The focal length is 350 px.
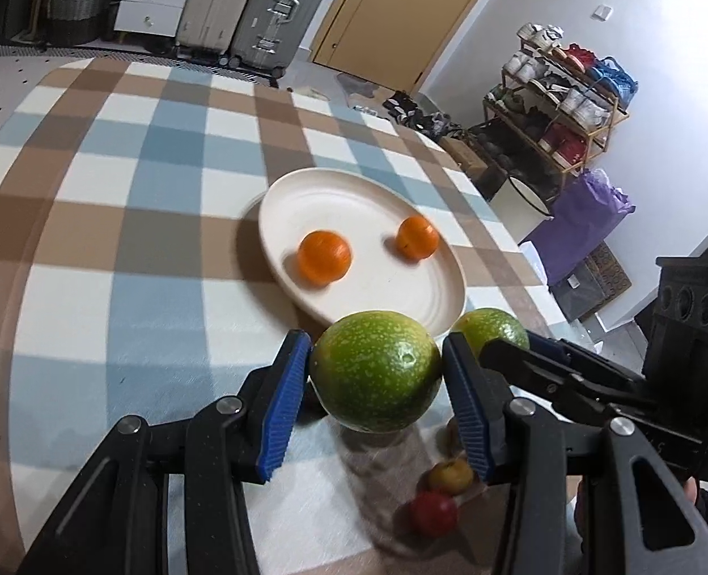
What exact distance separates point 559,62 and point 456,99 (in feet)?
3.409

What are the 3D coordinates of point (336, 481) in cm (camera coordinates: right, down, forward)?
(-1.2, 11.5, 18.3)

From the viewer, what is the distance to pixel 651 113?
1.026 meters

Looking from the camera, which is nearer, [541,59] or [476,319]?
[476,319]

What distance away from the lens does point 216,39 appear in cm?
128.5

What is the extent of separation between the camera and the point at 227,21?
1.219 m

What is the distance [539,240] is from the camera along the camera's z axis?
4.457 feet

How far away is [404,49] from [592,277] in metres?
1.998

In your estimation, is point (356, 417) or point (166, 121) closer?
point (356, 417)

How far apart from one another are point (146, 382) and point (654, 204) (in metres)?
1.764

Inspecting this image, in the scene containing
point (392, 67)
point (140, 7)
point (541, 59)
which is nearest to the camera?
point (140, 7)

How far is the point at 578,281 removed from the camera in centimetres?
135.1

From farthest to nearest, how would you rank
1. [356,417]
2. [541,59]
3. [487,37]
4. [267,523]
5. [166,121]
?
1. [487,37]
2. [541,59]
3. [166,121]
4. [267,523]
5. [356,417]

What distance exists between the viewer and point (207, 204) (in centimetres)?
26.7

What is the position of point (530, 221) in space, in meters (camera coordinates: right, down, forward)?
(0.709, -0.255, 1.260)

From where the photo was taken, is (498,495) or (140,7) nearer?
(498,495)

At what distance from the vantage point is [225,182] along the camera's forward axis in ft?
0.962

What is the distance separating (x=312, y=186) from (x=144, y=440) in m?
0.286

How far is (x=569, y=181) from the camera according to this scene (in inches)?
52.39

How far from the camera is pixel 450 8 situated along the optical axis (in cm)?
183.9

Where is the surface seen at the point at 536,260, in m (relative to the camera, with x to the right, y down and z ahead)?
(0.783, -0.103, 1.354)

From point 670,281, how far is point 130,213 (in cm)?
39.2

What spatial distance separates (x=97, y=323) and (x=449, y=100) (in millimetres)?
2605
